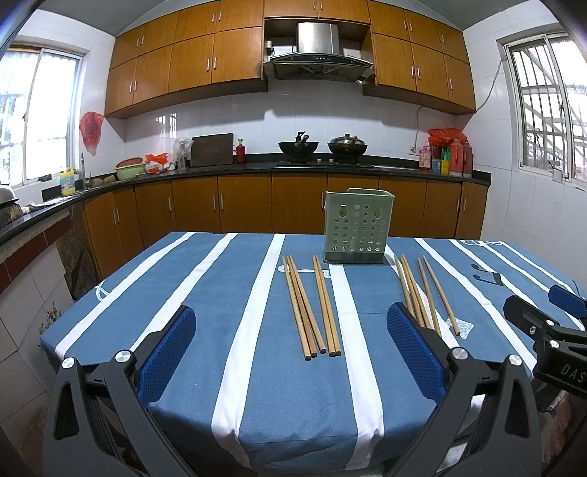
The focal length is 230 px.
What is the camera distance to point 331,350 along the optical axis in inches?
9.22

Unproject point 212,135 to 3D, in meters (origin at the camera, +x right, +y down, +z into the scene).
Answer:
(-0.737, -0.941, 1.874)

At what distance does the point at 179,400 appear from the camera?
0.162 metres

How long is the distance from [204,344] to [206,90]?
2017 millimetres

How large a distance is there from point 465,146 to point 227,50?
2.232 metres

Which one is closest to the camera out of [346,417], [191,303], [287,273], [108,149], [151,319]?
[346,417]

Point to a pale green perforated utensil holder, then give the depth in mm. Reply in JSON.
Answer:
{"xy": [358, 232], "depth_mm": 434}

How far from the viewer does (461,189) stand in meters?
1.513

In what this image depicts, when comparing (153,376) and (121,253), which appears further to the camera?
(121,253)

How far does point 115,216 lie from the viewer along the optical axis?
4.252ft

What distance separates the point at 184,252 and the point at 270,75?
6.072ft

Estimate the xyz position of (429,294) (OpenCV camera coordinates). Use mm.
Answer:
(227, 94, 331)

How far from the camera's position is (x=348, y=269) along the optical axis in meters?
0.435

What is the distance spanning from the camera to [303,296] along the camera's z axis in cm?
33.9

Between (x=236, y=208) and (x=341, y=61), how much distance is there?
1.379 m

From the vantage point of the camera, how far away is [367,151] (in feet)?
6.451

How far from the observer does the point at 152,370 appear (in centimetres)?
6.6

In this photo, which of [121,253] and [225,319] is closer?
[225,319]
